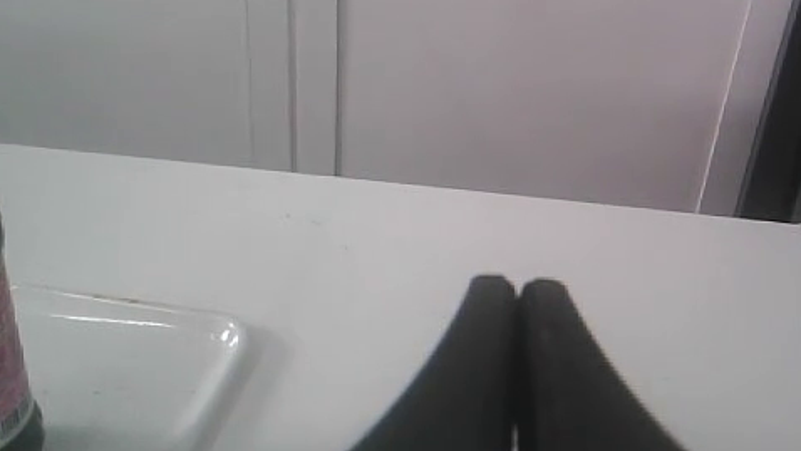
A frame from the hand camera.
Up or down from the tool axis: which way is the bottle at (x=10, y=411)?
Go down.

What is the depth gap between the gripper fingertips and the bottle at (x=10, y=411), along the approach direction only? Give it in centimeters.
The bottle at (x=10, y=411): 24.2 cm.

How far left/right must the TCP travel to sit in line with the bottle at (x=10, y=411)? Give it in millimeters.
It's 251 mm left.

